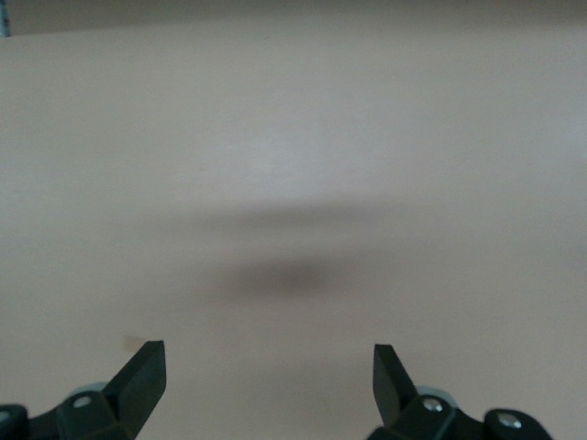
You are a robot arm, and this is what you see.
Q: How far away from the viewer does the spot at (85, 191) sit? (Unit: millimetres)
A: 474 mm
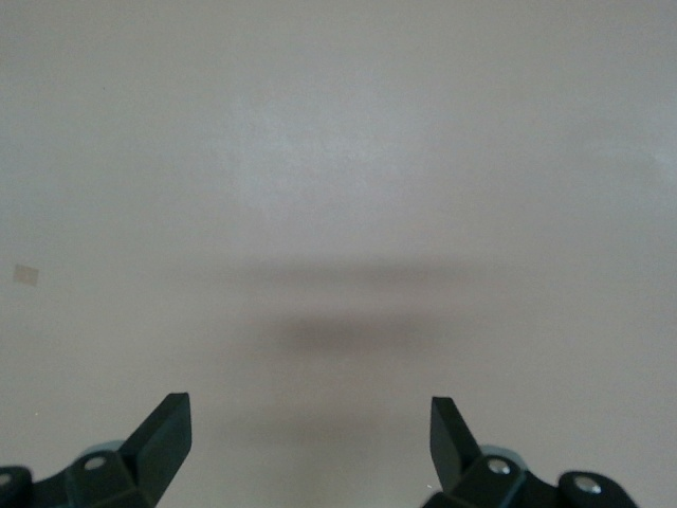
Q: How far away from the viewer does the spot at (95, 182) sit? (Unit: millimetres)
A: 519 mm
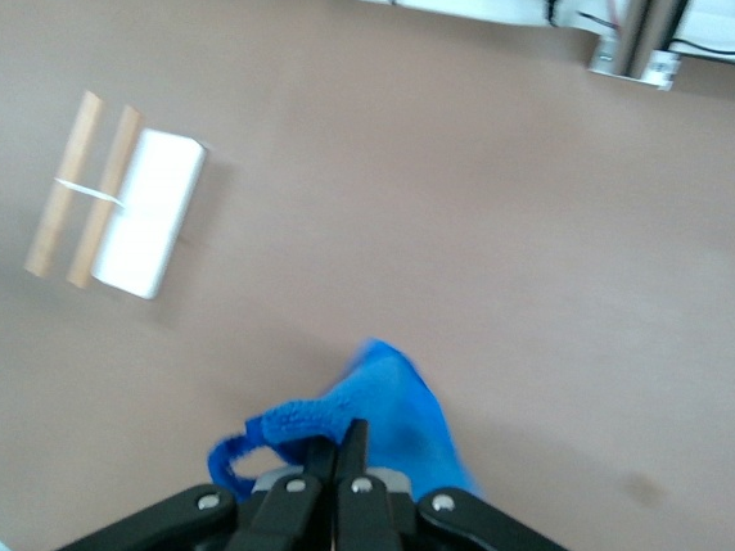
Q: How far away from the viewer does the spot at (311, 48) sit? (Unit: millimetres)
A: 726 mm
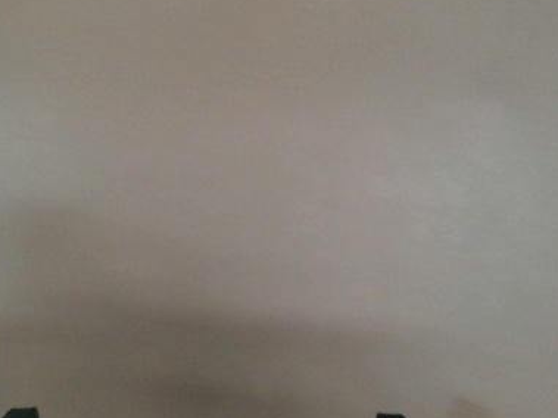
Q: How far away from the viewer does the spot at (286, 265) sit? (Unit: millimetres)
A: 491 mm
